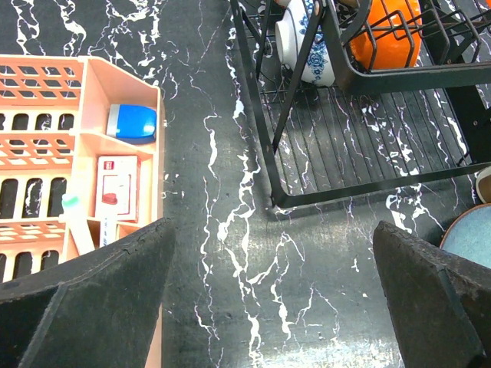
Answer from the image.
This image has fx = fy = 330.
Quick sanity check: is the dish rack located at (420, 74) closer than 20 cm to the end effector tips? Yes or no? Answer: yes
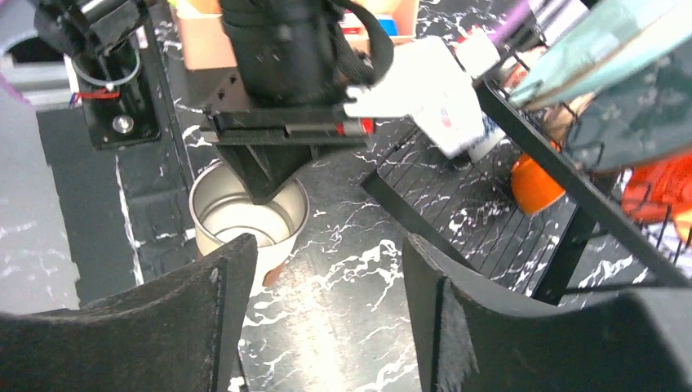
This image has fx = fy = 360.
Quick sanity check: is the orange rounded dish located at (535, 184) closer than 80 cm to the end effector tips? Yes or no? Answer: yes
